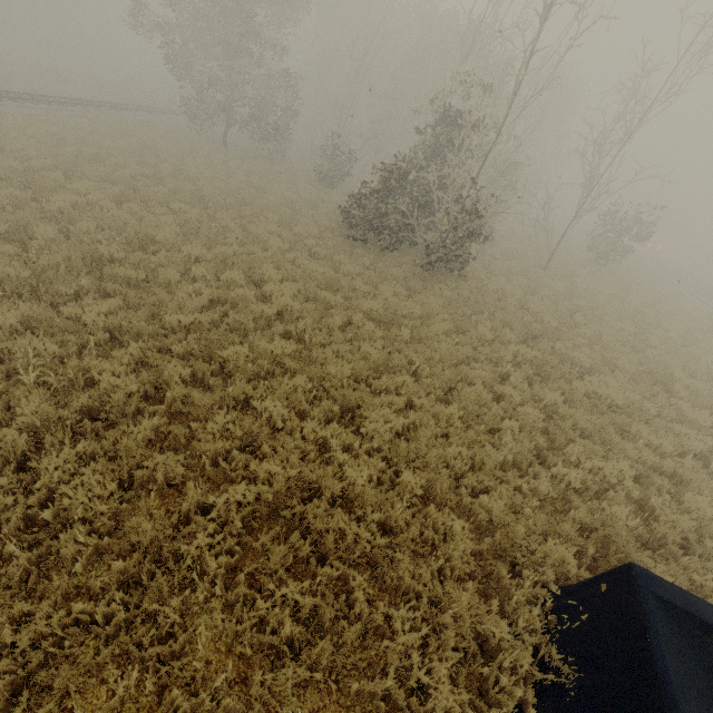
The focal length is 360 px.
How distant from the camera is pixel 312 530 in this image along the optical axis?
15.0 feet

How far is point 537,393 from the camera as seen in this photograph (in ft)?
29.5

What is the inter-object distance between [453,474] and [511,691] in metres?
2.82

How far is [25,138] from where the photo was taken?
15.6 metres

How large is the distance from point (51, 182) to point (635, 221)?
100 feet

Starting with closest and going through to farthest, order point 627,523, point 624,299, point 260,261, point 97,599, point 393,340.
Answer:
point 97,599, point 627,523, point 393,340, point 260,261, point 624,299

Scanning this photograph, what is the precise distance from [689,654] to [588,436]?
17.4ft

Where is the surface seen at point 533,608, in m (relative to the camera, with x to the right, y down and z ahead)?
(2.19, 3.13, 4.43)

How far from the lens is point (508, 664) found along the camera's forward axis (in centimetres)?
379

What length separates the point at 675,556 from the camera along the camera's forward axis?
19.6ft

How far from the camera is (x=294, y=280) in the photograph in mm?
10977

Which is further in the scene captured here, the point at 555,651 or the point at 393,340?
the point at 393,340

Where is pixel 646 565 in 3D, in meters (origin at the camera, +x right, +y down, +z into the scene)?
(4.58, 3.29, 5.62)

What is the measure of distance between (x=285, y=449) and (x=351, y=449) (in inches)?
45.6

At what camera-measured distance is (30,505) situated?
433 cm

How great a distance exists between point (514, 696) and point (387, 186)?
15.1 m

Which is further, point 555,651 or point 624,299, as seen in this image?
point 624,299

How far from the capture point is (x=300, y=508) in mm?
4586

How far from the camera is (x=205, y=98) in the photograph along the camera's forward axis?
23.8 meters

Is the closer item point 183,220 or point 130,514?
point 130,514

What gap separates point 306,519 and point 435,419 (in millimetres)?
3427

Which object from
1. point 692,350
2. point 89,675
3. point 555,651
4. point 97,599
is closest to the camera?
point 89,675
